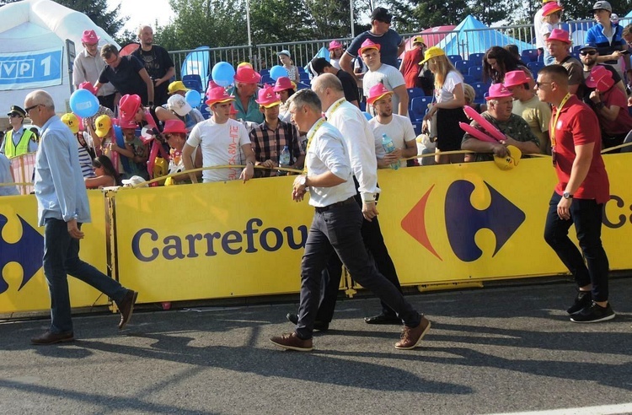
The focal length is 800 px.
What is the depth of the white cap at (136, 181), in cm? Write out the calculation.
Edge pixels: (121, 181), (146, 181)
Actual span ≈ 24.3 cm
Apparent span = 146 - 121 = 25 px
Distance from the camera = focal length · actual span / apparent span = 800 · 24.3 / 25 = 777.6 cm
